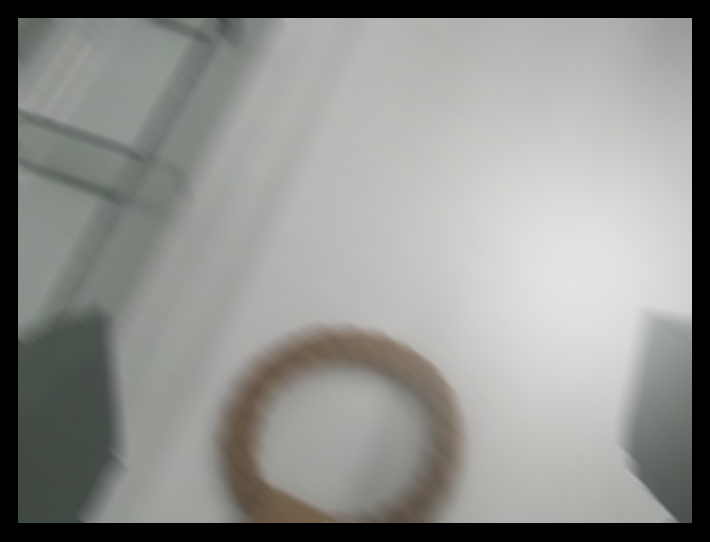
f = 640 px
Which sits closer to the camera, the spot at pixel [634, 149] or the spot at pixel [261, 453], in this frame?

the spot at pixel [261, 453]

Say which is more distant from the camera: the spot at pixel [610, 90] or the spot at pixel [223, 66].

the spot at pixel [610, 90]

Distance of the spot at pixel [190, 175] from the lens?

about 15.9 cm

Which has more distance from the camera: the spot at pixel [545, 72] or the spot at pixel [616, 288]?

the spot at pixel [545, 72]

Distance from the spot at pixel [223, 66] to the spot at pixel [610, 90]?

about 11.8 cm

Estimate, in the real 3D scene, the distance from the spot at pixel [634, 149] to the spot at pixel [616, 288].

about 4.6 cm

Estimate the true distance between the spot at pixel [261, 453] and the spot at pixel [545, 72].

about 14.2 cm

